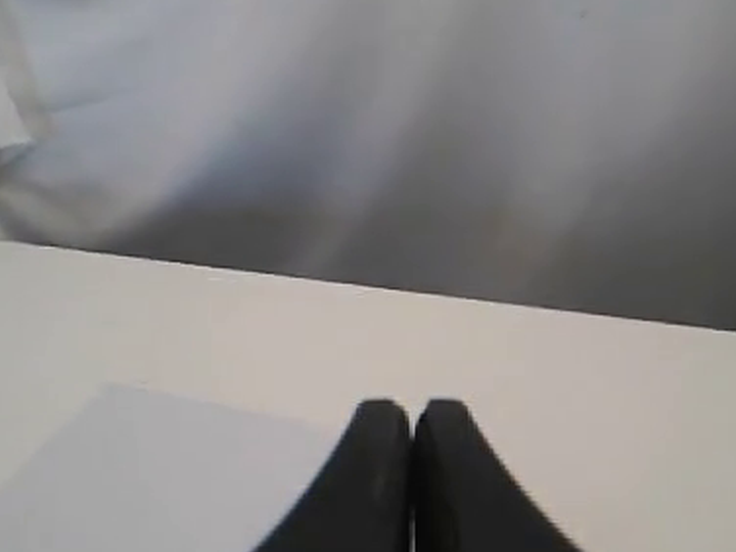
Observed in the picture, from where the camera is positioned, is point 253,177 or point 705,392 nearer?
point 705,392

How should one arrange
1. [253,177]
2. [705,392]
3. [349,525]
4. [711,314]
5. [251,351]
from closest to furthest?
1. [349,525]
2. [705,392]
3. [251,351]
4. [711,314]
5. [253,177]

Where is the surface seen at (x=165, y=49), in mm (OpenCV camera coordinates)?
(-192, -214, 918)

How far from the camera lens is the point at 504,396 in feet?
2.013

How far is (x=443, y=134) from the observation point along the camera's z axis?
34.02 inches

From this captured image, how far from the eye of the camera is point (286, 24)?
84.0 centimetres

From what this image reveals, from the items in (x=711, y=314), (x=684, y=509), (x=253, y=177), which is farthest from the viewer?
(x=253, y=177)

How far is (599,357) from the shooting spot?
632 millimetres

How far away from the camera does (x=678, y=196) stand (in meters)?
0.800

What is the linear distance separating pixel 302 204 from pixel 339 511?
864 mm

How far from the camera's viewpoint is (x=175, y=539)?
55.8 centimetres

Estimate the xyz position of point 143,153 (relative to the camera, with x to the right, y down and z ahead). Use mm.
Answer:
(-227, -124, 985)

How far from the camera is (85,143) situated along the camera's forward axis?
1016 mm

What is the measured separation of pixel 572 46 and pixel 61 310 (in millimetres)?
464

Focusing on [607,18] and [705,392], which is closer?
[705,392]

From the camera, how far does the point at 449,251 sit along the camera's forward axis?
928 mm

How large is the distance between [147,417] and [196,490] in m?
0.085

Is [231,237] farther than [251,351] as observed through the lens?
Yes

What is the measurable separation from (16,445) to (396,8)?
1.490ft

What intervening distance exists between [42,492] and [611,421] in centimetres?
35.2

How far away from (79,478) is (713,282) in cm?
54.4

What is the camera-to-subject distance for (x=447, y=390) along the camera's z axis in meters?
0.628

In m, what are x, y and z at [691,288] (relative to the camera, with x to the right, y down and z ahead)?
(0.285, 0.011, 0.843)
